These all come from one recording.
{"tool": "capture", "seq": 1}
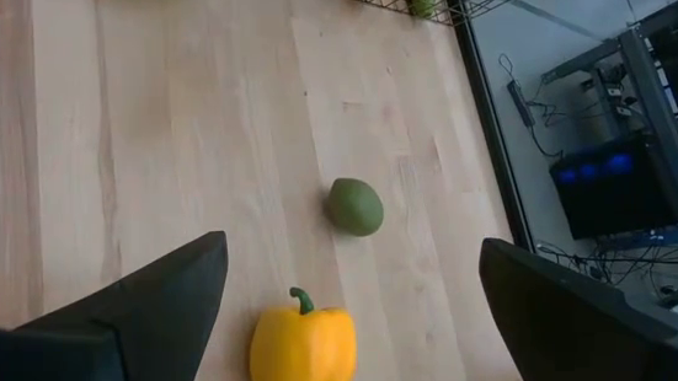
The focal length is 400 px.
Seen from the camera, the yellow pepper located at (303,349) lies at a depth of 27 centimetres.
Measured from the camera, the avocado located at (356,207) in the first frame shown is 37 centimetres away.
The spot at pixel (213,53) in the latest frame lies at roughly 37 centimetres from the camera.
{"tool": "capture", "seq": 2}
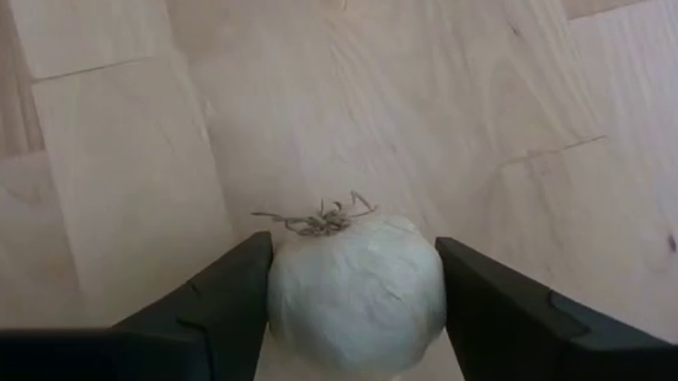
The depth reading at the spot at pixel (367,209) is 14 centimetres.
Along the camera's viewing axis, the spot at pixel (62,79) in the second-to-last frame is 29 centimetres out.
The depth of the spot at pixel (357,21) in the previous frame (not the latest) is 50 centimetres.
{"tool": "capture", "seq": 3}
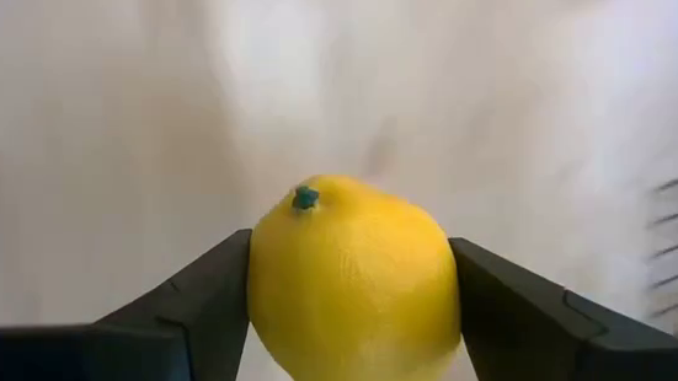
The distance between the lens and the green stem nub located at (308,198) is 9 centimetres.
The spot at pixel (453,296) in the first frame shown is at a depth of 47 centimetres.
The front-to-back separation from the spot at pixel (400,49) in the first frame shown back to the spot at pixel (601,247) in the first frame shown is 194 centimetres.
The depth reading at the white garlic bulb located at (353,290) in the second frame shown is 9 centimetres.
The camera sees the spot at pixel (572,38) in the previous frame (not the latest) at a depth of 16 centimetres.
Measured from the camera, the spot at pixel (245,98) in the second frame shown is 13 centimetres away.
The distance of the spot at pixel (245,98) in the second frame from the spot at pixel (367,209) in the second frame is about 5 centimetres.
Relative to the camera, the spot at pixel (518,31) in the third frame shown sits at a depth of 21 centimetres.
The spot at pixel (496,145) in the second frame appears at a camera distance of 15 centimetres.
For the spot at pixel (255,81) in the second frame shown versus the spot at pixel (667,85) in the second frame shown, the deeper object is the spot at pixel (667,85) in the second frame shown.
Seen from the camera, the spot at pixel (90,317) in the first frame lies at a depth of 6 centimetres.
